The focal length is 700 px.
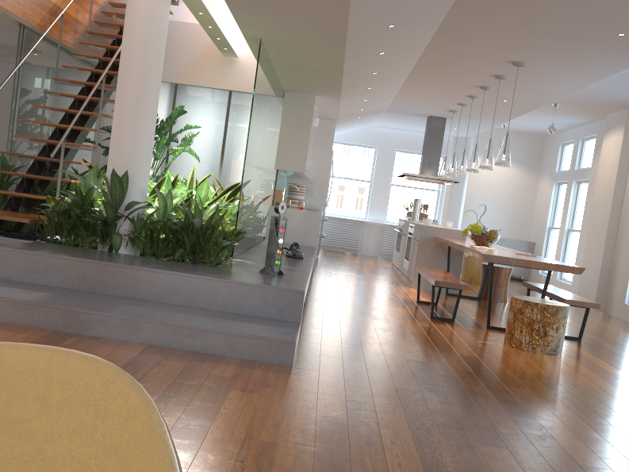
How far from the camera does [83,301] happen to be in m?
4.35

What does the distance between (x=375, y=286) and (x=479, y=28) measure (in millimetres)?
3805

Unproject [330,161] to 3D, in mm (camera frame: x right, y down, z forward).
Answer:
(253, -1204, 11411)

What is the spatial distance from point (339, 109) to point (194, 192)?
3911 millimetres

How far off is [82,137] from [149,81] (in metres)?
1.85

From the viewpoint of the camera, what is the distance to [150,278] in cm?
468

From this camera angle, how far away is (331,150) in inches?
449

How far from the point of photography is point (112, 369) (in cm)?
95

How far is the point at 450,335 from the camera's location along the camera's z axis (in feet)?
19.5

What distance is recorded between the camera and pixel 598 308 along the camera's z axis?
652 cm

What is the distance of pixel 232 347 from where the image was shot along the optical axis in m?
4.08

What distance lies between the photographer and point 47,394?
3.00 feet

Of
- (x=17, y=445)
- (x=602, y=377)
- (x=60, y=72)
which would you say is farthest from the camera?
(x=60, y=72)

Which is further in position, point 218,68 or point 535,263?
point 218,68

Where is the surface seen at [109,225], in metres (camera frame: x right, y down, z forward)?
(-1.56, -0.08, 5.27)

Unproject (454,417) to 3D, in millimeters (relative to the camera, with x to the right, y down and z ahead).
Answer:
(698, 906, 3528)

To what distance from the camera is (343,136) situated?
14.0 m

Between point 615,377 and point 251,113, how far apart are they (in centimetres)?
351

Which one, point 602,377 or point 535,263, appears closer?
point 602,377

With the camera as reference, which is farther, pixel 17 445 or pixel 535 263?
pixel 535 263

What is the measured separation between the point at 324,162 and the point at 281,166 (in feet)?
8.41

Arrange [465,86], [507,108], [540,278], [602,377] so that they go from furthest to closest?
[540,278] > [507,108] > [465,86] > [602,377]

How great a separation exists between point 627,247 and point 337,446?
291 inches
